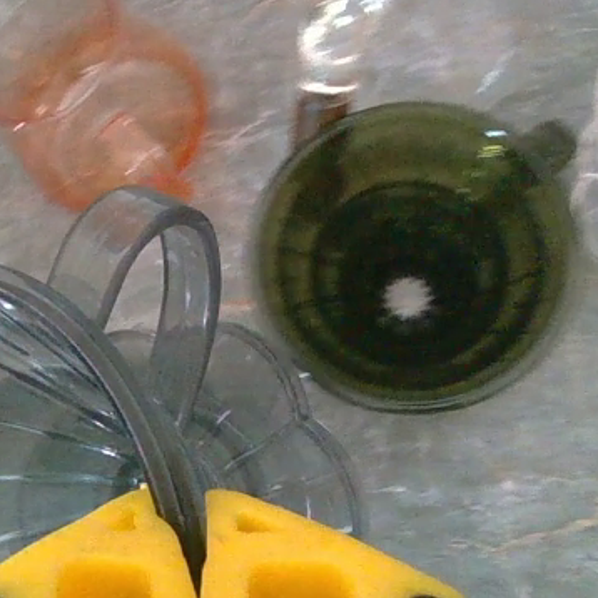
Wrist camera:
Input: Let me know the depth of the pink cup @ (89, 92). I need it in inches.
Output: 14.4 in
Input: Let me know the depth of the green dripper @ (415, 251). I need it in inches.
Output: 11.0 in
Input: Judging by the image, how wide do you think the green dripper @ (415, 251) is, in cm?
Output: 10.1 cm
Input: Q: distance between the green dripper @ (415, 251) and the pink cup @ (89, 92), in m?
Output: 0.201 m
